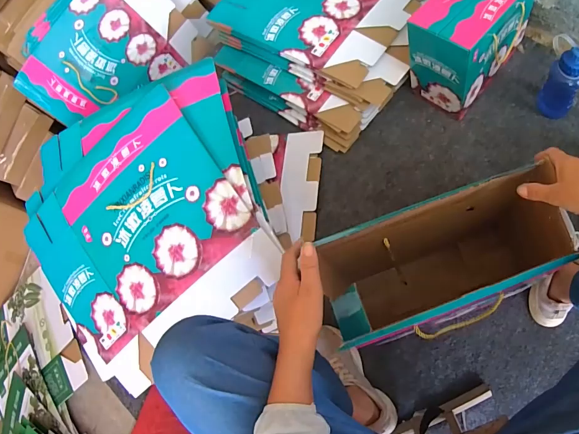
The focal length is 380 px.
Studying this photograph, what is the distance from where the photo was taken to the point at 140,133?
2.249 ft

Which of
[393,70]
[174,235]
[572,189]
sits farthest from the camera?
[393,70]

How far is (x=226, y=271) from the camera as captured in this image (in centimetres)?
68.0

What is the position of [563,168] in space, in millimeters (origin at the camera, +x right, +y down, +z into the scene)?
(306, -64, 353)

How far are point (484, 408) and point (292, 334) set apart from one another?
0.472 metres

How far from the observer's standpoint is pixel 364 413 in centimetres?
56.7

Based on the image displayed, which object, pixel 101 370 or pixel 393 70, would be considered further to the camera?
pixel 393 70

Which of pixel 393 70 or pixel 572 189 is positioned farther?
pixel 393 70

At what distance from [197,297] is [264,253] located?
0.150 m

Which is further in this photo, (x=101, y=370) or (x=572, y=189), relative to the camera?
(x=101, y=370)

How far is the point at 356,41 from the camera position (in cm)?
80.3

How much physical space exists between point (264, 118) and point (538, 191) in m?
0.692

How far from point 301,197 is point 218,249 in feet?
0.793

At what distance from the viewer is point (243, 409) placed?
0.368 meters

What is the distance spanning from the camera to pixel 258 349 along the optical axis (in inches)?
16.61

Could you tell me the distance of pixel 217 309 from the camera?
0.679 meters

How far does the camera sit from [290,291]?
425mm

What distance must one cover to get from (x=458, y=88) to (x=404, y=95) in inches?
6.76

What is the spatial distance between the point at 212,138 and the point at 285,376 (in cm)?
45.3

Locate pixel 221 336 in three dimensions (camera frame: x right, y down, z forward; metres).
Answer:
(-0.081, 0.129, 0.411)

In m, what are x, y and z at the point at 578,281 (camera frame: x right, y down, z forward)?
(0.446, 0.096, 0.467)

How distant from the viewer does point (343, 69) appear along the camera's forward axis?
31.64 inches

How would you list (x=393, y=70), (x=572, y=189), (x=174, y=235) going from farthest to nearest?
(x=393, y=70) → (x=174, y=235) → (x=572, y=189)
